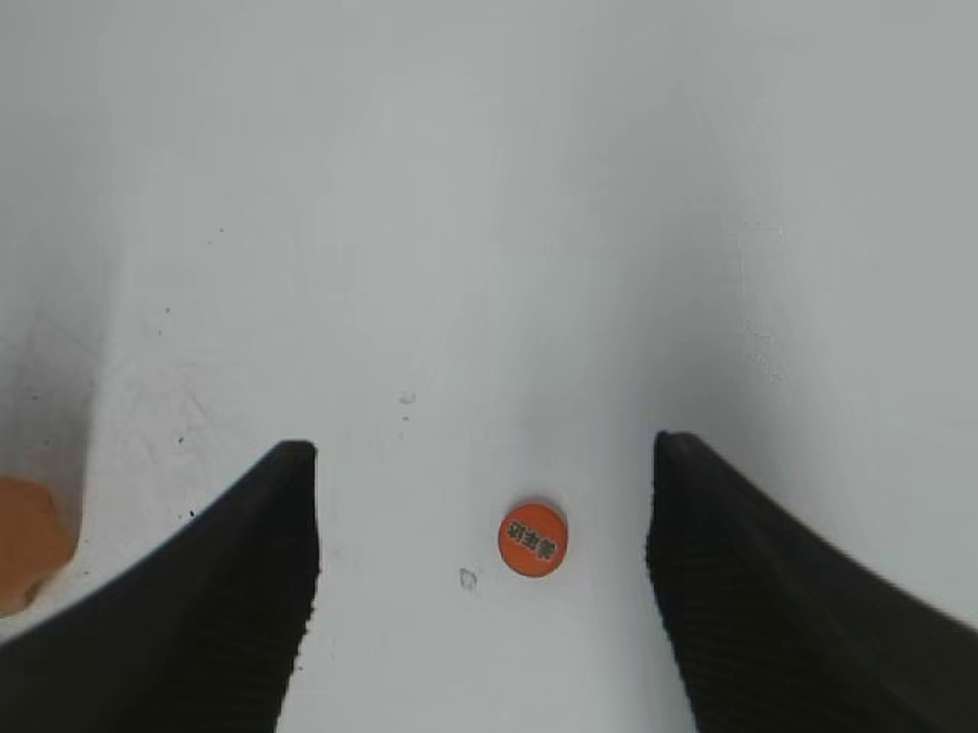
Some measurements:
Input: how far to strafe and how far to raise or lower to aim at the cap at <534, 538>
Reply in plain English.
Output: Needs 0.022 metres right and 0.127 metres down to point at the cap at <534, 538>.
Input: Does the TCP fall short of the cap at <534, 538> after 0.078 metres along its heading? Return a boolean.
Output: True
